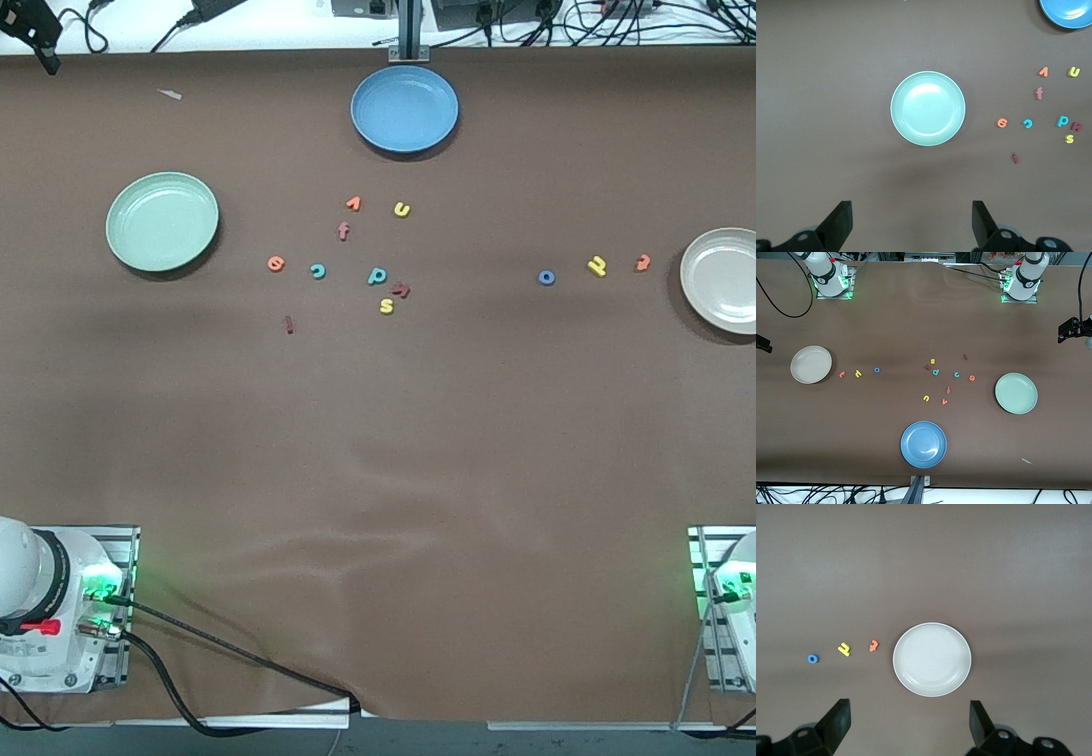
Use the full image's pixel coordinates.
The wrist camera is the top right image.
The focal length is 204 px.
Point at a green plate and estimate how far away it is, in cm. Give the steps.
Position in the image: (928, 107)
Edge pixels: (927, 71), (927, 146)
Size in pixels = 146 - 71 = 75 px
True size ~ 19.7 cm
Depth = focal length * true size / size in pixels = 204 * 19.7 / 75 = 53.6 cm
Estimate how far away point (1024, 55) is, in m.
0.55
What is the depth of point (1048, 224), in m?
0.62
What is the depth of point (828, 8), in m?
0.52
